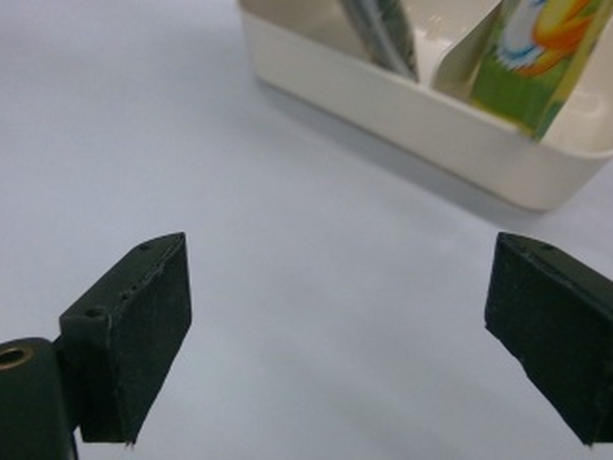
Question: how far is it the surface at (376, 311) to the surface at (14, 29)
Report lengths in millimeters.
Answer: I'd say 348 millimetres.

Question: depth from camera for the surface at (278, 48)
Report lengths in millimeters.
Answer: I'd say 243 millimetres.

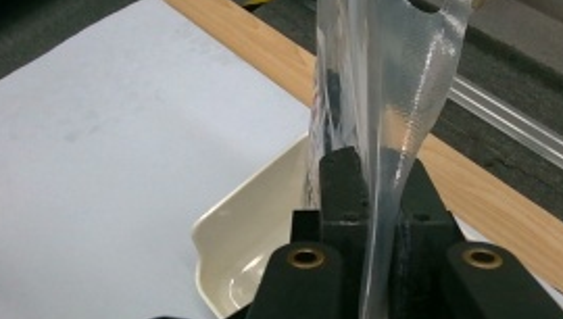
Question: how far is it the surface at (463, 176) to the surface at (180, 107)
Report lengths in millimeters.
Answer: I'd say 286 millimetres.

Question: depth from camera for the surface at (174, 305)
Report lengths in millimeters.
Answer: I'd say 359 millimetres.

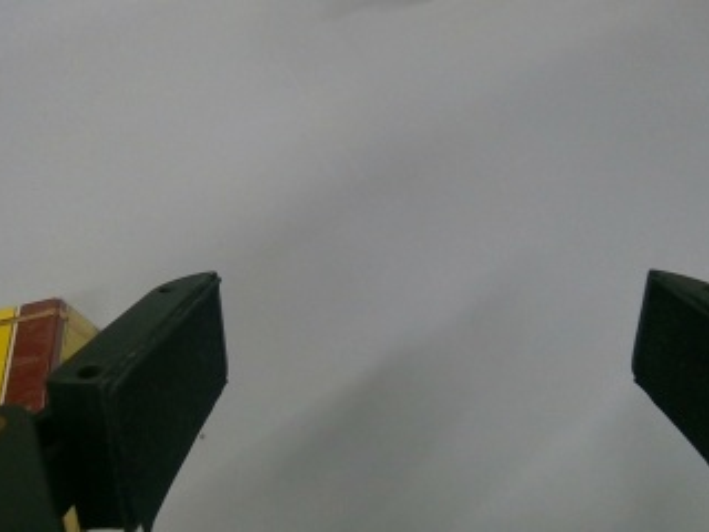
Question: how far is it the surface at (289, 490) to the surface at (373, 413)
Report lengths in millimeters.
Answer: I'd say 31 millimetres.

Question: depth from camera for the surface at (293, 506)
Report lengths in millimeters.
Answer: I'd say 131 millimetres.

